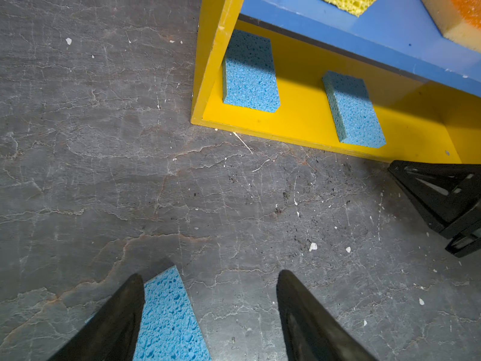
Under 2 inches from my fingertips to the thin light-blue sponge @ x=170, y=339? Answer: No
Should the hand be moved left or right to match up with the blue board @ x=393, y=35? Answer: Right
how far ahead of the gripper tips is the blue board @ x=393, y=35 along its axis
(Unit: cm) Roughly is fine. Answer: 14 centimeters
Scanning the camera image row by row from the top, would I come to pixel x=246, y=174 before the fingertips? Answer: Yes
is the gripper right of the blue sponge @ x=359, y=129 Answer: No
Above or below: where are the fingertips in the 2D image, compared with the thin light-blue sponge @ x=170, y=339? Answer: Above
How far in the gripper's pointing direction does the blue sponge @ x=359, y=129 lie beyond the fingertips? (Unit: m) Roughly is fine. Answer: 0.23 meters
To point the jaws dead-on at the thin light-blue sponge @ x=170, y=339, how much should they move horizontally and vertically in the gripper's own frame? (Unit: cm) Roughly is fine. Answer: Left: 3 centimeters, down: 10 centimeters
